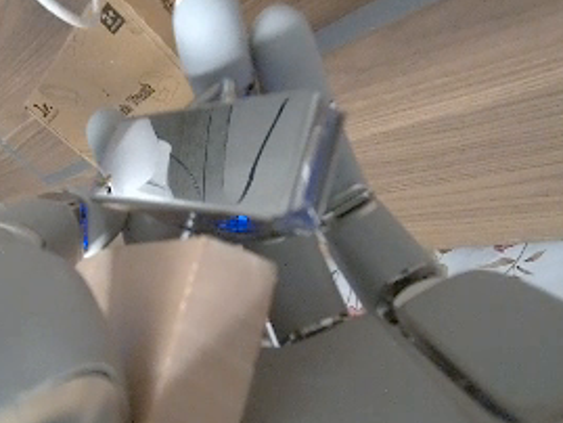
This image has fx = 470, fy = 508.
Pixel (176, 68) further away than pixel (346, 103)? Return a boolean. false
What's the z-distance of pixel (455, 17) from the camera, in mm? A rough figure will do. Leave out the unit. 348
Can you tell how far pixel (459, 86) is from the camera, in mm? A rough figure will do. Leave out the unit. 389
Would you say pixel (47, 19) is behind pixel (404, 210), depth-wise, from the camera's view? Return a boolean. false
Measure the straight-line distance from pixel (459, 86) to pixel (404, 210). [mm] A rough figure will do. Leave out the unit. 152
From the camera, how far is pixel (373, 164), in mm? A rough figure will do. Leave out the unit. 476
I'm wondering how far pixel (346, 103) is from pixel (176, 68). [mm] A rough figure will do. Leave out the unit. 154
